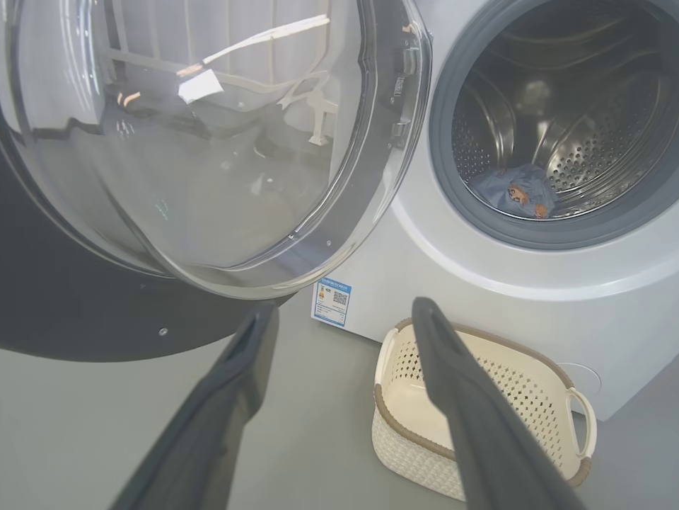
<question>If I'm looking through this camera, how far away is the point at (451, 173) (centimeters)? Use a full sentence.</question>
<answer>The estimated depth of the point at (451, 173) from the camera is 45.3 centimeters.</answer>
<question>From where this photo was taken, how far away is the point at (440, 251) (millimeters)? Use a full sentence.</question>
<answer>Seen from the camera, the point at (440, 251) lies at a depth of 520 millimeters.</answer>
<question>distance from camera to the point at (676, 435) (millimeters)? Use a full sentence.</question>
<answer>Measured from the camera, the point at (676, 435) is 563 millimeters away.</answer>
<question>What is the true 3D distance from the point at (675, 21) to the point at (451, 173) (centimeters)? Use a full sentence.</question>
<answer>Going straight from the point at (675, 21) to the point at (451, 173) covers 26.4 centimeters.</answer>
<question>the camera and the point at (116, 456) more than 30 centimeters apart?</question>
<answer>yep</answer>
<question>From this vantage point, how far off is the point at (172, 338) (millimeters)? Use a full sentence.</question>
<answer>Looking through the camera, the point at (172, 338) is about 292 millimeters away.</answer>
